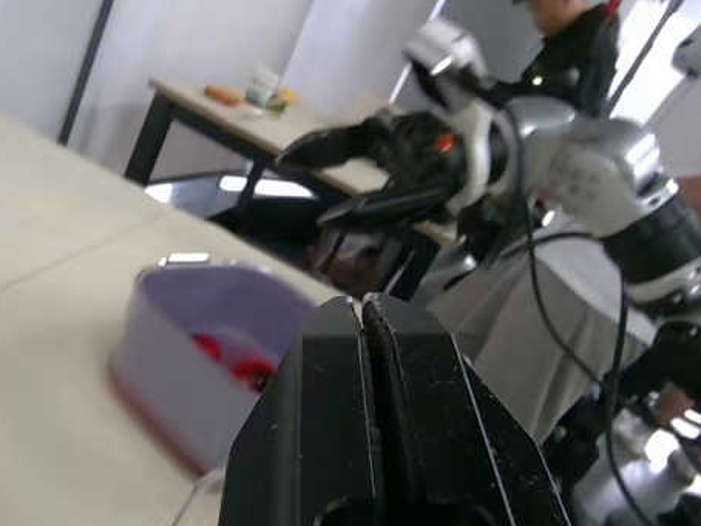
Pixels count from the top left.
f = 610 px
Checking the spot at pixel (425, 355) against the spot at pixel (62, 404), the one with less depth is the spot at pixel (425, 355).
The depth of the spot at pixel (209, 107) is 1275 mm.
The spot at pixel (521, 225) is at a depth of 420 mm.
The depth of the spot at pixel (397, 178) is 398 mm.
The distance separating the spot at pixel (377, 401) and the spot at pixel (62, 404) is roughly 317 mm.
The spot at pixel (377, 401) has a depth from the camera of 70 mm.
